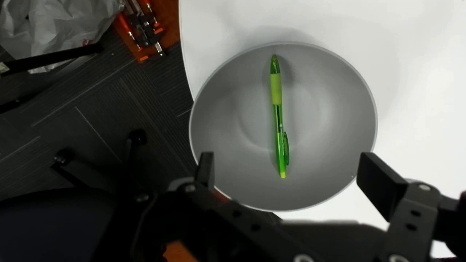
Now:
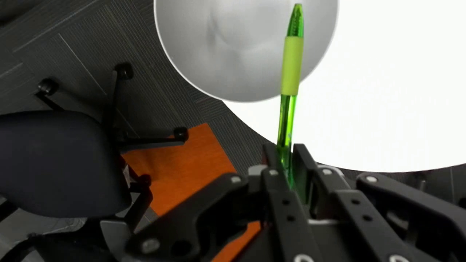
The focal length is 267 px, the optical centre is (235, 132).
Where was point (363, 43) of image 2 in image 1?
[396, 135]
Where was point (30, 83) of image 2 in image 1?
[46, 154]
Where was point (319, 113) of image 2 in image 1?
[355, 202]
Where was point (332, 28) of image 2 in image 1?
[371, 137]
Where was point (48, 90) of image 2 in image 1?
[63, 161]
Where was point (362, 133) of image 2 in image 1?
hidden
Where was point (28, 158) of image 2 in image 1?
[43, 239]
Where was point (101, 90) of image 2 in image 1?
[115, 156]
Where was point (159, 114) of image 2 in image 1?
[173, 176]
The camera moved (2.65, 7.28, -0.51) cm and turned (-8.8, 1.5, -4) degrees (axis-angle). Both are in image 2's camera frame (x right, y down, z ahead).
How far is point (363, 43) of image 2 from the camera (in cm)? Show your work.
In image 1: (396, 135)
Lens distortion: small
Corrected for the turn = (396, 135) rotated by (8.8, -1.5, 4) degrees = (389, 105)
Shift in y = 105 - 43 = 62 px
Pixels from centre = 105 - 132 = -27 px
Depth = (focal length × move down - pixels from centre × move ahead) / shift = (267 × 7.28 - (-27) × (-0.51)) / 62 = (1943.76 - 13.77) / 62 = 1929.99 / 62 = 31.1 cm
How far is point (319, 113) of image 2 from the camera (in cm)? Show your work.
In image 1: (355, 202)
Lens distortion: small
Corrected for the turn = (355, 202) rotated by (8.8, -1.5, 4) degrees = (340, 167)
Shift in y = 167 - 113 = 54 px
Pixels from centre = 167 - 132 = 35 px
Depth = (focal length × move down - pixels from centre × move ahead) / shift = (267 × 7.28 - 35 × (-0.51)) / 54 = (1943.76 - (-17.85)) / 54 = 1961.61 / 54 = 36.3 cm
